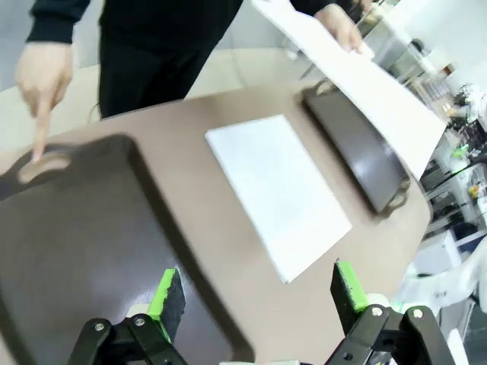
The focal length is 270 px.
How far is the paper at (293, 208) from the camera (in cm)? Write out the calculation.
True size ≈ 30.1 cm
Edge pixels: (246, 122), (319, 257)
Size in pixels = √((319 - 246)² + (257 - 122)²) = 153 px
Depth = focal length × true size / size in pixels = 270 × 30.1 / 153 = 53.1 cm
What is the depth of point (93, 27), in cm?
160.1
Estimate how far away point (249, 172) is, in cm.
49.8
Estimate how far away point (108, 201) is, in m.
0.354
